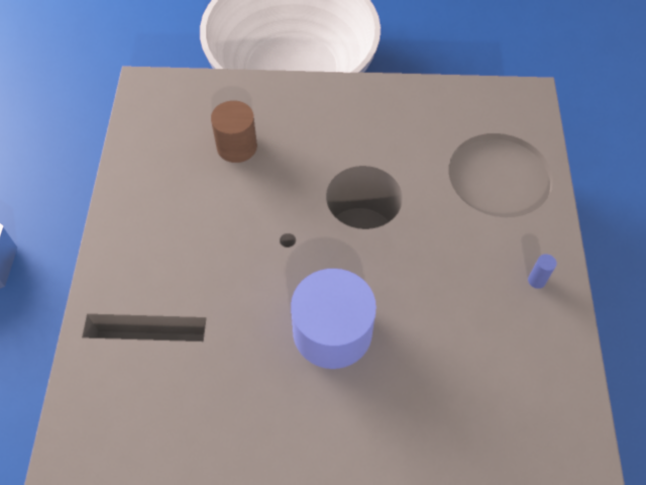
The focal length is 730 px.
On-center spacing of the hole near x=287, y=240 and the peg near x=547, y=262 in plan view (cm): 9.7
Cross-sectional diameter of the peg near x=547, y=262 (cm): 0.7
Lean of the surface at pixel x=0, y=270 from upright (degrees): 0
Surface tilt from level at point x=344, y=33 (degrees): 47
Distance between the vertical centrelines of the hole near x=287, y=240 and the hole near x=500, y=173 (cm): 9.3
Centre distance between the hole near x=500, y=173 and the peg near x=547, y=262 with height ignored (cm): 5.1
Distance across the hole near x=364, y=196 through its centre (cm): 3.1
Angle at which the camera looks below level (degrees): 60
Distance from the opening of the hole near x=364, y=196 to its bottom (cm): 3.2
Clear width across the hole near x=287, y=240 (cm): 0.7
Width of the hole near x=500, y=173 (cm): 4.3
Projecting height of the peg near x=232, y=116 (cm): 1.9
